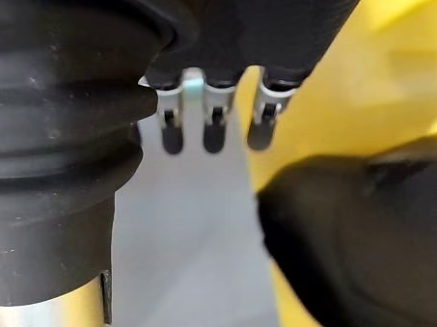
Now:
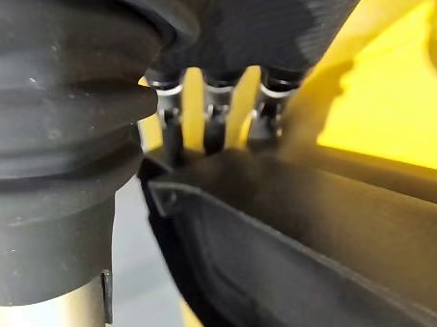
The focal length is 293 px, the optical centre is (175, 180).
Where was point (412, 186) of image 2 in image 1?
out of view
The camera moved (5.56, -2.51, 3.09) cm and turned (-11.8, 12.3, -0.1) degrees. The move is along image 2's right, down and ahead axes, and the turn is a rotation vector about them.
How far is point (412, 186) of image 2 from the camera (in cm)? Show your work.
In image 1: out of view, so can't triangulate
Estimated depth ≈ 12.8 cm
